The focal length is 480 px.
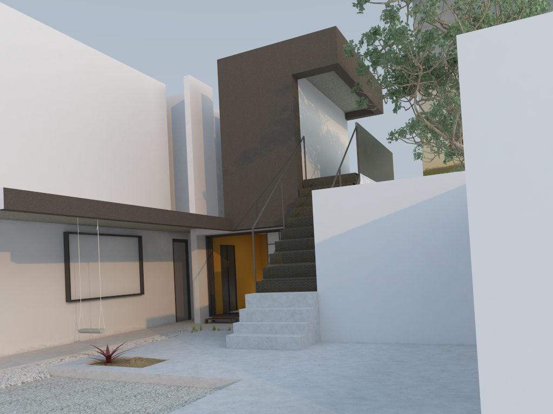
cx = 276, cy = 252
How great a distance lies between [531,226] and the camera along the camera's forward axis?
2.27 metres

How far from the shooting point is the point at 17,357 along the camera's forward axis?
7.34 metres

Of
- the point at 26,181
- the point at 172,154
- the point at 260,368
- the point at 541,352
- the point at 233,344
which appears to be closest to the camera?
the point at 541,352

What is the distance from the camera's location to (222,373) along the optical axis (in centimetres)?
515

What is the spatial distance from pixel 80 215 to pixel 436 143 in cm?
1191

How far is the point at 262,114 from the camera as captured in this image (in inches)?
390

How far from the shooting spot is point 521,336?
2.29 m

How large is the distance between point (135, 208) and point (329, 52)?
4.87 meters

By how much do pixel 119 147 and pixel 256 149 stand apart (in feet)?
9.54

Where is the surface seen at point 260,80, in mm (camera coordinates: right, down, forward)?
(-332, -3580, 9940)

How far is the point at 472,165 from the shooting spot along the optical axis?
239cm

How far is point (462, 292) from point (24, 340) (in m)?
6.86

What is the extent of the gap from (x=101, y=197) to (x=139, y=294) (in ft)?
7.12

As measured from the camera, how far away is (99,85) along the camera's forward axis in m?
9.70

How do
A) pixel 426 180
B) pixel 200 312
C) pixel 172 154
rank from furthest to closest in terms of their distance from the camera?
1. pixel 172 154
2. pixel 200 312
3. pixel 426 180

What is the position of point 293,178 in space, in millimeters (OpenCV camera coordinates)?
(342, -1476, 9584)

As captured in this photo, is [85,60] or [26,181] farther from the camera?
[85,60]

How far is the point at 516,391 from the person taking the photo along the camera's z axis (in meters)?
2.29

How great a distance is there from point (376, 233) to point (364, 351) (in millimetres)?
1677

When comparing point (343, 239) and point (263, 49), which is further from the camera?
point (263, 49)

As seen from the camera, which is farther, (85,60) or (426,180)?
(85,60)

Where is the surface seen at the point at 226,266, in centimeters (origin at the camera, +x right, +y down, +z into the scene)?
(-128, 36, 1209)

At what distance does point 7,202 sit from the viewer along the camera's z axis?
568 centimetres
